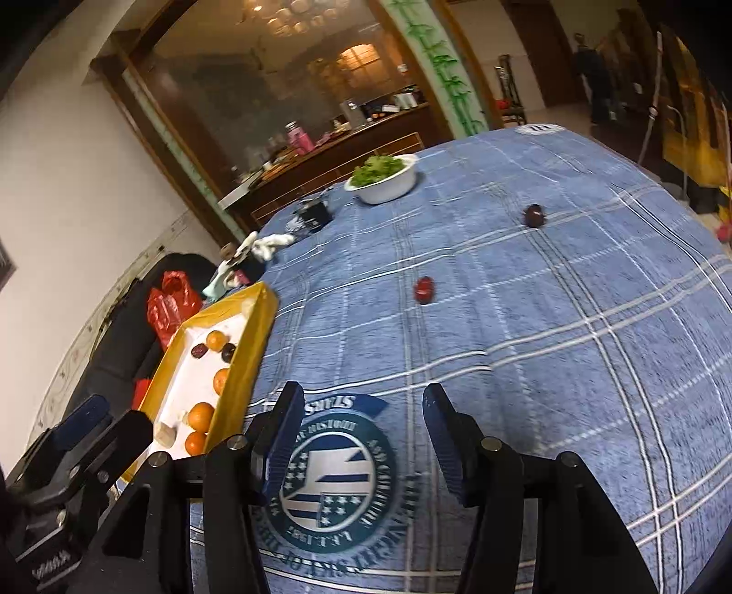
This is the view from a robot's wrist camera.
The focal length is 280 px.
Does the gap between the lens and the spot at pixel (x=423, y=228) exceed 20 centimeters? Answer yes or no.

Yes.

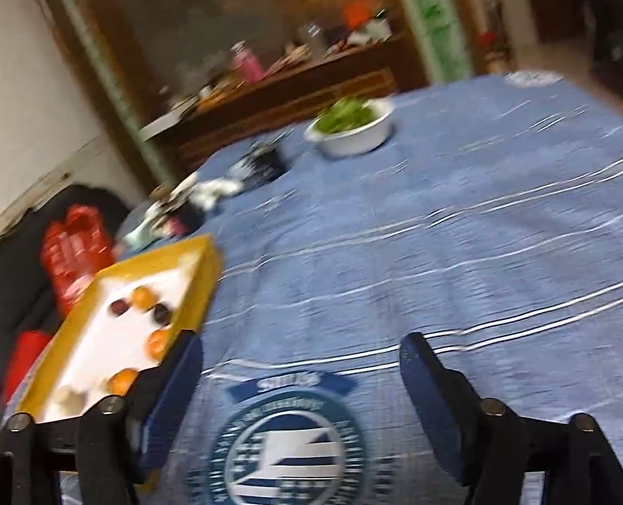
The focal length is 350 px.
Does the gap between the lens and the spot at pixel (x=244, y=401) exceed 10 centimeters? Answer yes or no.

Yes.

